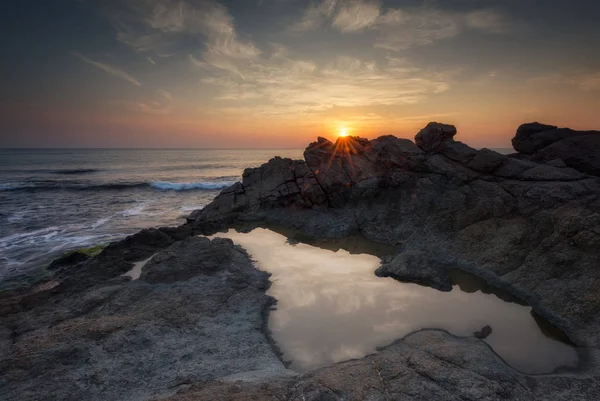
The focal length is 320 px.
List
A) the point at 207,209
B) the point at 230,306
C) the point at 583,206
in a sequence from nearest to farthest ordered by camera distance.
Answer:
the point at 230,306 < the point at 583,206 < the point at 207,209

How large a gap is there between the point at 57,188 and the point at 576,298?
2563 inches

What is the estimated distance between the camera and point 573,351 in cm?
940

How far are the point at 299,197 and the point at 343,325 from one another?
46.4 ft

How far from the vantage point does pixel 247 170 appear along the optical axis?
93.6 ft

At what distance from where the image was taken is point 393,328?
1036 centimetres

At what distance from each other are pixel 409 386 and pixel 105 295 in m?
10.9

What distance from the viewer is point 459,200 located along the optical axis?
18094 mm

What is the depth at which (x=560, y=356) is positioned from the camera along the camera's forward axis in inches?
361

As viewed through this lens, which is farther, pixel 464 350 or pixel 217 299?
pixel 217 299

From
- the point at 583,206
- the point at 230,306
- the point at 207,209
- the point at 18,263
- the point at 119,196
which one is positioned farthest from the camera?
the point at 119,196

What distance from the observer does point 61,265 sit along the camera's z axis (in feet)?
58.7

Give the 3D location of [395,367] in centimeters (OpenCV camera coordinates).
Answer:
(237, 415, 795)

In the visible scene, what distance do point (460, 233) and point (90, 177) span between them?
7705 centimetres

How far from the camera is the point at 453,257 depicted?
1570 centimetres

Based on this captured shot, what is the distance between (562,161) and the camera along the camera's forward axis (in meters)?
18.7

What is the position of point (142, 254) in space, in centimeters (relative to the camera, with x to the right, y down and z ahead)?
(-832, 285, 1689)

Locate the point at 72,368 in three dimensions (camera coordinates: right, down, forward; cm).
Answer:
(-592, 437, 833)

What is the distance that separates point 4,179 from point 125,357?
8053cm

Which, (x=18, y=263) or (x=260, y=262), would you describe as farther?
(x=18, y=263)

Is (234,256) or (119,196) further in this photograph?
(119,196)

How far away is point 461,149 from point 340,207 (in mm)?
8680

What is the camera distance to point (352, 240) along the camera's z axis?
19547 mm
